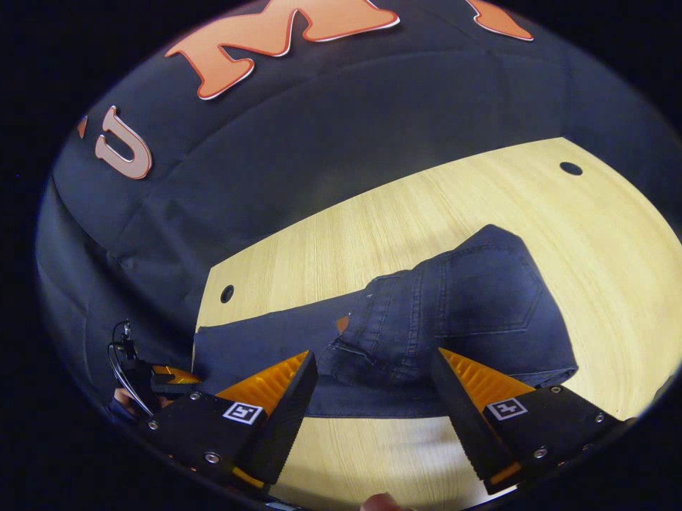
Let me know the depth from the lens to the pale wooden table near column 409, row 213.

39.0 centimetres

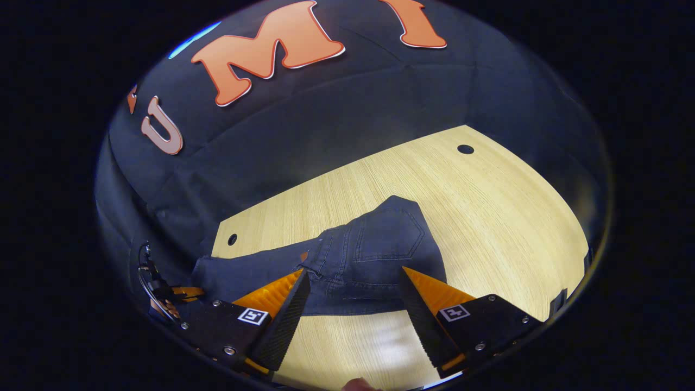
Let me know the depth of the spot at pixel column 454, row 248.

27.3 centimetres

